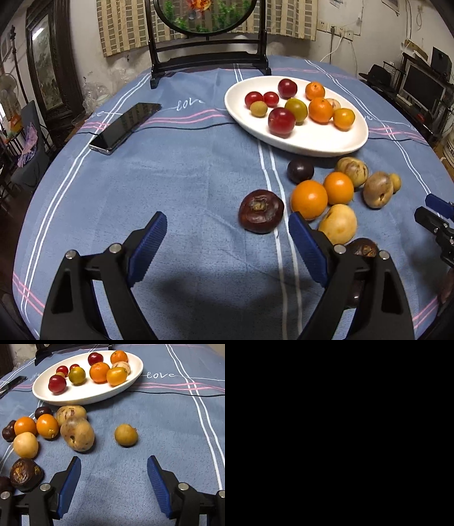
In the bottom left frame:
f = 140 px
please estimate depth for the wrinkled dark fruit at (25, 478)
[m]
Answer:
0.139 m.
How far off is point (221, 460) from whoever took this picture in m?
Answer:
0.139 m.
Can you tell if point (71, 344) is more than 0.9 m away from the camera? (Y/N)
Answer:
N.
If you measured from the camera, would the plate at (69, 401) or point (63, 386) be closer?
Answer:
The plate at (69, 401).
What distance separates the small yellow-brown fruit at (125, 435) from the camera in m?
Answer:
0.169 m.
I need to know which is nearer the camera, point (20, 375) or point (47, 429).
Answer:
Point (47, 429).
